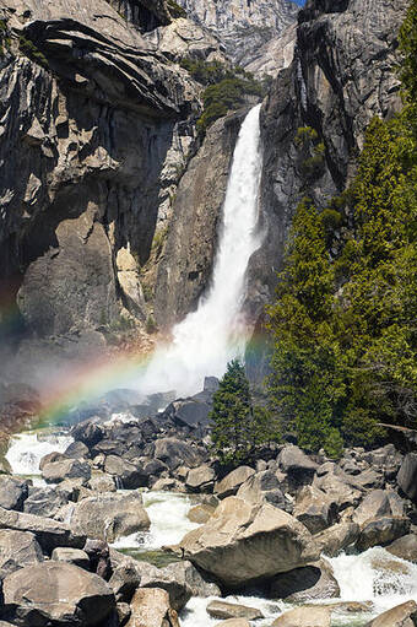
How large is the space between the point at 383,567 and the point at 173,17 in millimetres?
78874

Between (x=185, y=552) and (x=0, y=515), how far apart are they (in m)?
4.41

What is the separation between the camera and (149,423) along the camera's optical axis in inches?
1351

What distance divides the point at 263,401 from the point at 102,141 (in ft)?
125

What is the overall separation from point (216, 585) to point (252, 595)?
0.84 metres

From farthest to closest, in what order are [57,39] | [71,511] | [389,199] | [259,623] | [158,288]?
[158,288], [57,39], [389,199], [71,511], [259,623]

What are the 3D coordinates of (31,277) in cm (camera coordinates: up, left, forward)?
(342, 1679, 5369)

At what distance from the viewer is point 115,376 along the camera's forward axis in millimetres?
56318

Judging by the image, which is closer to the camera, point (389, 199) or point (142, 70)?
point (389, 199)

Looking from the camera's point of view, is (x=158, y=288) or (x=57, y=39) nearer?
(x=57, y=39)

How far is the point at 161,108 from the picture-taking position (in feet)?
197

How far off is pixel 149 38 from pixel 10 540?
71166mm

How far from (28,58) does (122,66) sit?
9.13 metres

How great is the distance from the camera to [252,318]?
155ft

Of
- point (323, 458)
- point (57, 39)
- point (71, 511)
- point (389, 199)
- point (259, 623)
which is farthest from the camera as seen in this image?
point (57, 39)

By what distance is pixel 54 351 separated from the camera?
53.6 m

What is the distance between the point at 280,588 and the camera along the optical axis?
12.9 meters

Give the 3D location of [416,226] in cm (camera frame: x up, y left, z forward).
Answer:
(186, -442, 1198)

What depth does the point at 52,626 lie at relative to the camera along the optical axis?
9306 mm

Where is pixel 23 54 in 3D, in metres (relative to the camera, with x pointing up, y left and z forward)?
(23.05, 16.41, 49.70)

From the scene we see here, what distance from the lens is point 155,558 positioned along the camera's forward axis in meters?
15.0

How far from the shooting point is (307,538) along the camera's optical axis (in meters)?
12.7

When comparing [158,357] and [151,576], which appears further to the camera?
[158,357]
